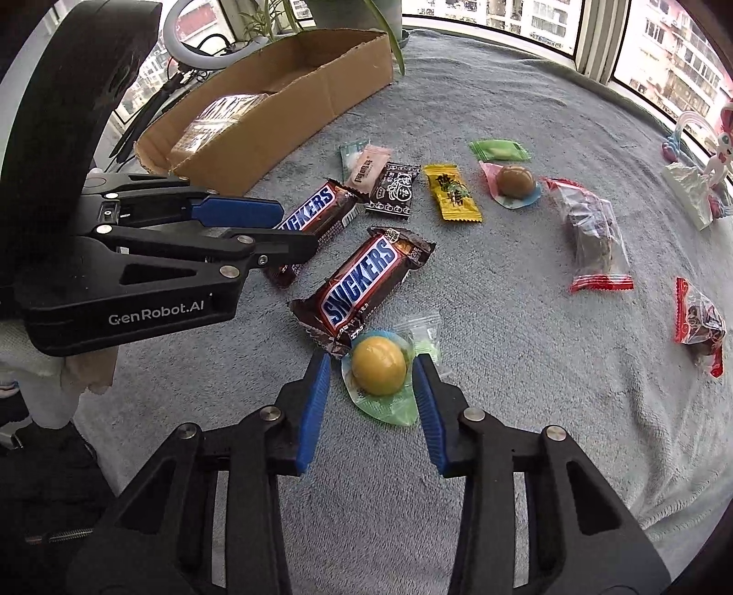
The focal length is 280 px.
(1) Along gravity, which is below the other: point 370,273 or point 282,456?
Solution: Point 370,273.
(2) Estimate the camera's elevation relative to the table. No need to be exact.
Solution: 145 millimeters.
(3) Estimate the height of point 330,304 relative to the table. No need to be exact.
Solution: 15 millimeters.
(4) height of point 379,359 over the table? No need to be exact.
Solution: 16 millimeters.
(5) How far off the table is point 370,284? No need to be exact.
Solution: 17 millimeters.
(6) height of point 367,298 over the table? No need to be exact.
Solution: 16 millimeters.
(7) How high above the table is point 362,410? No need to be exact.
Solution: 0 millimeters.
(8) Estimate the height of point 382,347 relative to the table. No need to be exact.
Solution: 15 millimeters.
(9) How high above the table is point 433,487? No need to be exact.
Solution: 0 millimeters.
